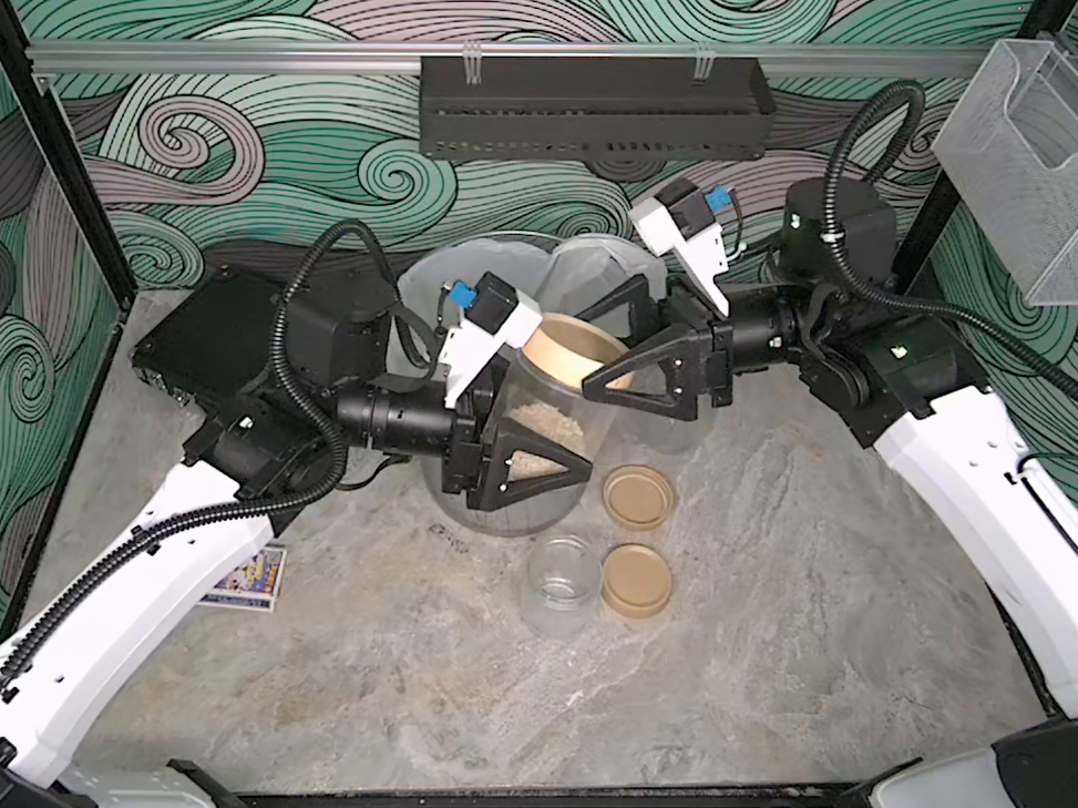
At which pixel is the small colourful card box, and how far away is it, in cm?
(256, 586), 91.1 cm
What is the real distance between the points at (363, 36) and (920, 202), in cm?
80.9
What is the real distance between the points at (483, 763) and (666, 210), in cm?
59.0
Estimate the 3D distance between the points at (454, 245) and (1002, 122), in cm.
60.6
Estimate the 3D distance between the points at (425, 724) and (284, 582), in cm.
22.8
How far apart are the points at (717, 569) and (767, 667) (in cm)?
11.9
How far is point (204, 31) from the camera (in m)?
0.97
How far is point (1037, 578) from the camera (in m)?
0.44
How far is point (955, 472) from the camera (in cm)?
47.0
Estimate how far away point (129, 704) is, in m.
0.85
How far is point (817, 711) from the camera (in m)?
0.84
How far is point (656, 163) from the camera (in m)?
1.12
